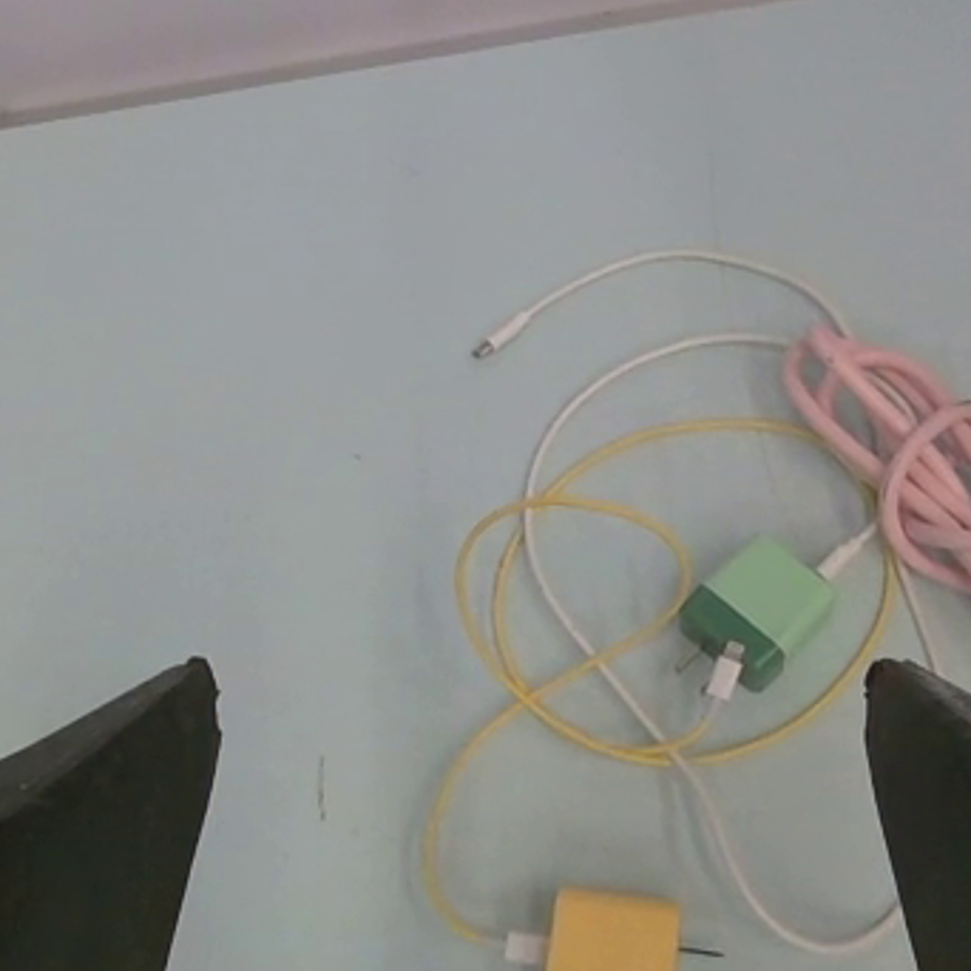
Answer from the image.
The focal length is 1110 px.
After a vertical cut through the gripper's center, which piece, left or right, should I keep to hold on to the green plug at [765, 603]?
Right.

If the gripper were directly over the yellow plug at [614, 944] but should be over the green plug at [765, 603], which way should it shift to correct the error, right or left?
Right.

